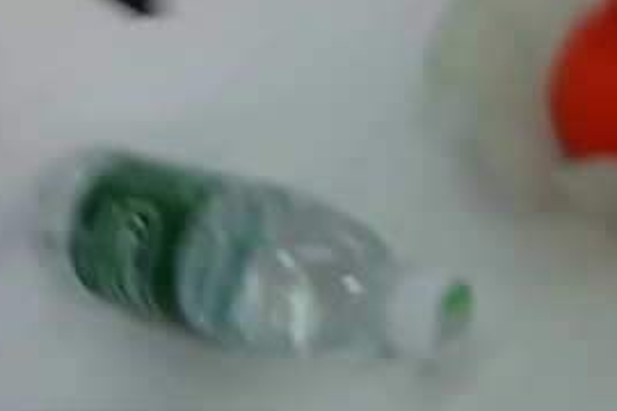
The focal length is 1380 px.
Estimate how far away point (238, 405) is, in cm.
49.5
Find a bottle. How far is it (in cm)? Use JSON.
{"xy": [247, 266], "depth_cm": 47.2}
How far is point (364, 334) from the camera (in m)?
0.473
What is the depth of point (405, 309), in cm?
45.3
